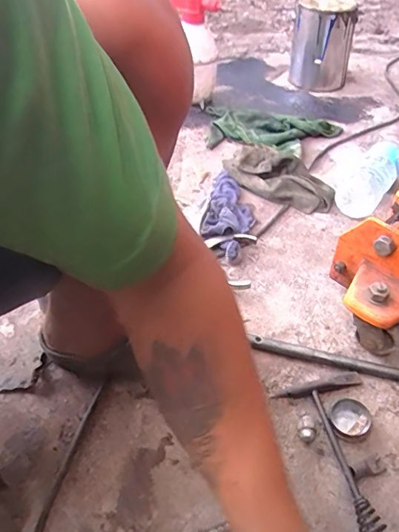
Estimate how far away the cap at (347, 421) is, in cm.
55.1
